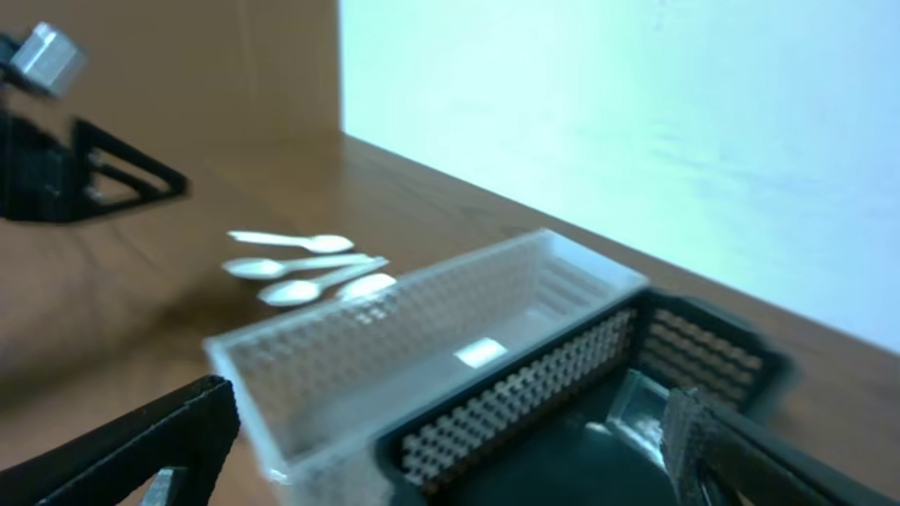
Question: What forward advance puts the fingertips level with the black basket at x=492, y=449?
Answer: ~0.171 m

Question: For the next grasp on the black basket at x=492, y=449, shift left or shift right?
Answer: right

